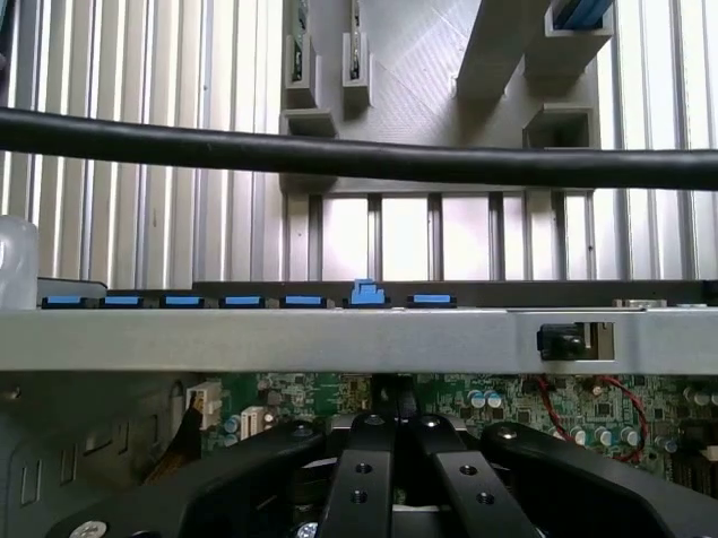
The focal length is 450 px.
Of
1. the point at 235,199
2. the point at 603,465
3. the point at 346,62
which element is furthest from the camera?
the point at 235,199

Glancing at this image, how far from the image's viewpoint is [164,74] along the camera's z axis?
30.8 cm

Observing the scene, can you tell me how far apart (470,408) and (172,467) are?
16.2cm

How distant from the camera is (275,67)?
0.305 m

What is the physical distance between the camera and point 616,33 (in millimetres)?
296

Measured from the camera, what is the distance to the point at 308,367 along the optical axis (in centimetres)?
11.7

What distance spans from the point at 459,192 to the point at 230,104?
0.166 m

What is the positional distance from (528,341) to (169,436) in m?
0.214

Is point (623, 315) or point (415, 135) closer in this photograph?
point (623, 315)

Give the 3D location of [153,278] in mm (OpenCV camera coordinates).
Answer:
(-136, 6, 292)

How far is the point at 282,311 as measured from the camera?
11.9cm

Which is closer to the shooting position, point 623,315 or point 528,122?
point 623,315

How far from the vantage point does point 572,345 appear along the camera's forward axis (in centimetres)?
10.9

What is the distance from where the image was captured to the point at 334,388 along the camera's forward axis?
26.7 centimetres

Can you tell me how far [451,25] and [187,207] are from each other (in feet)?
0.701

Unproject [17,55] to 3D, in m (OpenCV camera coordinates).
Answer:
(-0.243, -0.152, 0.314)

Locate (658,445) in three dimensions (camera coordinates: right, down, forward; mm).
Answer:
(170, 101, 249)

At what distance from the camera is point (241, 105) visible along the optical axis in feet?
0.994

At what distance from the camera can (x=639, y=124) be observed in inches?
11.40

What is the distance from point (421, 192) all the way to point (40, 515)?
0.248m

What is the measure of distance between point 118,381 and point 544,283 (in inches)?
9.22

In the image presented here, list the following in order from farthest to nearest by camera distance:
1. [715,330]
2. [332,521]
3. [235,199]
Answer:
[235,199], [715,330], [332,521]
